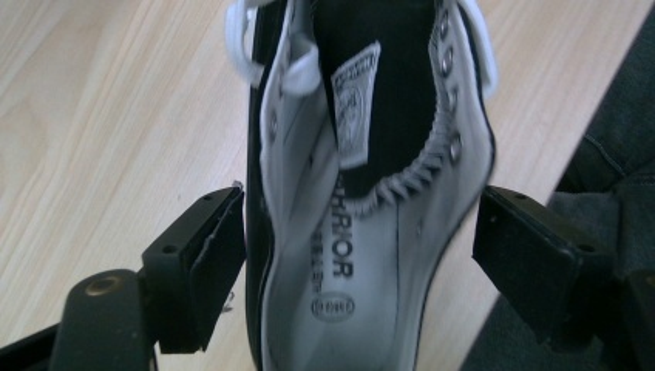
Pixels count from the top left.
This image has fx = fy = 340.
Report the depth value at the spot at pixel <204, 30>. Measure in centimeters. 16.8 centimeters, roughly.
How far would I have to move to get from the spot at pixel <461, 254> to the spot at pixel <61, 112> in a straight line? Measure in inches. About 8.4 inches, straight-line.
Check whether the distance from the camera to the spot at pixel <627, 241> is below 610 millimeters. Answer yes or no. Yes.
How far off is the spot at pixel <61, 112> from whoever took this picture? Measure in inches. Its depth is about 6.6 inches.
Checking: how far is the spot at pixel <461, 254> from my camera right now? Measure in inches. 6.4 inches, roughly.
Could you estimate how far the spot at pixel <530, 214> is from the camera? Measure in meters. Somewhere near 0.079 meters.
